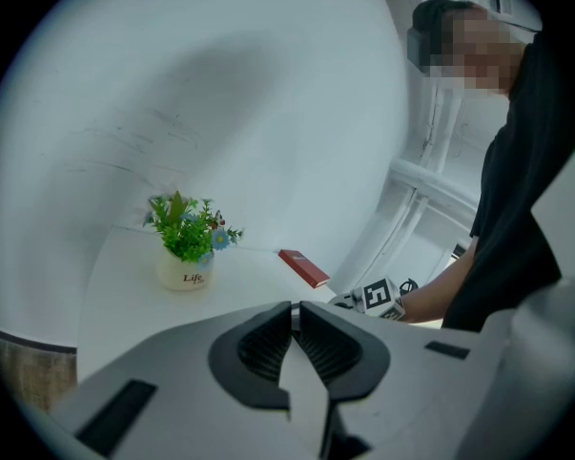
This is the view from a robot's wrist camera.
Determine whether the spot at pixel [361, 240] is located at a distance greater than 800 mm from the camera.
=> Yes
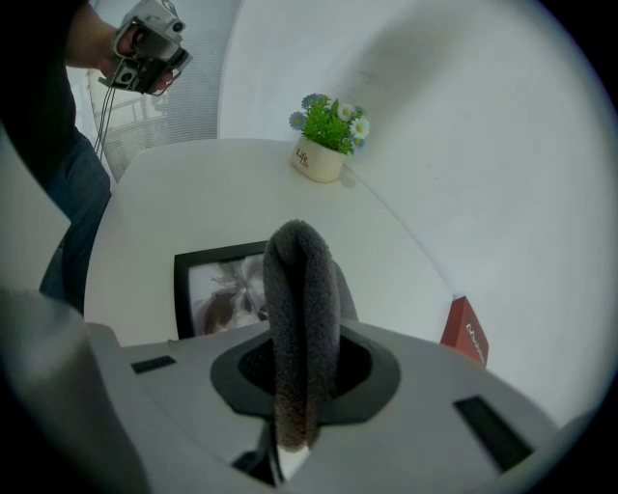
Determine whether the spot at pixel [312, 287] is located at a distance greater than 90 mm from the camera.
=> No
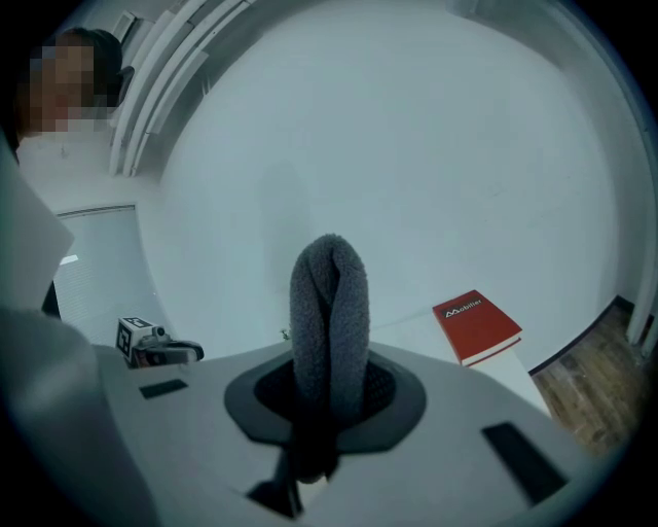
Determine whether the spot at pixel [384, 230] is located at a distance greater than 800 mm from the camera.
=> No
